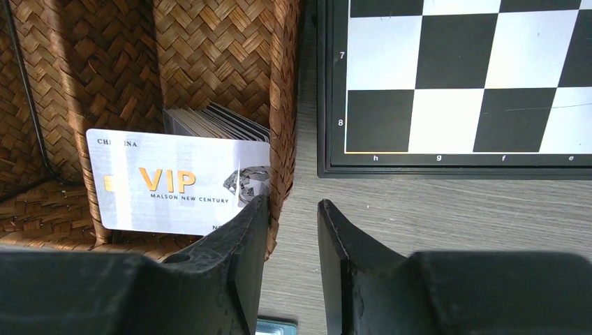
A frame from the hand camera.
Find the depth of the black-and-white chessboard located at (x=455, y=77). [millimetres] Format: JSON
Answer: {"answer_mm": 156}
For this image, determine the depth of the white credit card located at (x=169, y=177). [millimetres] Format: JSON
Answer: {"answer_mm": 146}
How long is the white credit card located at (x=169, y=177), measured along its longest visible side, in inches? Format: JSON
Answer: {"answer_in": 3.4}
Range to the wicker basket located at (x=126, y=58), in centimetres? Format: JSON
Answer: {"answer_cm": 16.7}
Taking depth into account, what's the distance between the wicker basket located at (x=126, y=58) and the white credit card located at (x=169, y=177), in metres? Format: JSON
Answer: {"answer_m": 0.076}
